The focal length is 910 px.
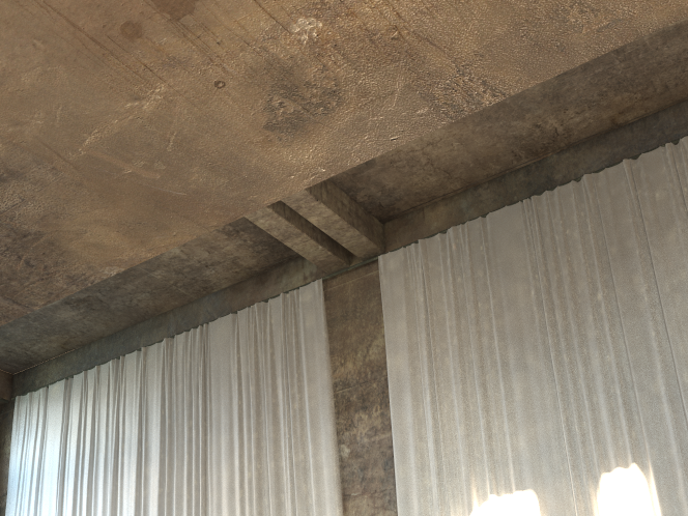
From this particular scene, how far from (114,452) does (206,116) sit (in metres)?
13.3

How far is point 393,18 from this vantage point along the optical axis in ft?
11.8

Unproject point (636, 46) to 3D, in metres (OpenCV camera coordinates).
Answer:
(3.69, -2.64, 11.82)

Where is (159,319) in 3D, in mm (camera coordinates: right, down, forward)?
(-3474, 1172, 17223)

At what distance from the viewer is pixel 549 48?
12.4 feet

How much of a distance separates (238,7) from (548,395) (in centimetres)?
931

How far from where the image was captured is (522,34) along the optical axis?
12.2ft

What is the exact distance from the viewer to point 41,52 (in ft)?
12.0

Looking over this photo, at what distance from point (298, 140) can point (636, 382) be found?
831 cm

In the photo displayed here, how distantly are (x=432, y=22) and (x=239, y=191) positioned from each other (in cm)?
135

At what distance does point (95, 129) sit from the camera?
406 cm

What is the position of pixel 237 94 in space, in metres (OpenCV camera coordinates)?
(-0.44, -0.67, 3.92)

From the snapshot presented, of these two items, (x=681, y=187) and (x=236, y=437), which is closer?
(x=681, y=187)

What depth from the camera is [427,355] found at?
13.2m

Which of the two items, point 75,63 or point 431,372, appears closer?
point 75,63

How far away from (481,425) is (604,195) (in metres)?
3.60

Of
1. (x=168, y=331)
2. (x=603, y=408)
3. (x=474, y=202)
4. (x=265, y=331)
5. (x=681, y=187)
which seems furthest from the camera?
(x=168, y=331)

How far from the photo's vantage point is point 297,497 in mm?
13458

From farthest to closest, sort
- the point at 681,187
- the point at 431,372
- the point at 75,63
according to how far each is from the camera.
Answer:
the point at 431,372 > the point at 681,187 > the point at 75,63

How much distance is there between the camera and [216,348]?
51.8 ft

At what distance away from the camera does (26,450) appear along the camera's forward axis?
17.7 metres

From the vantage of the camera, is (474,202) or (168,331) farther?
(168,331)

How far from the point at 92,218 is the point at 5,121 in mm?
764
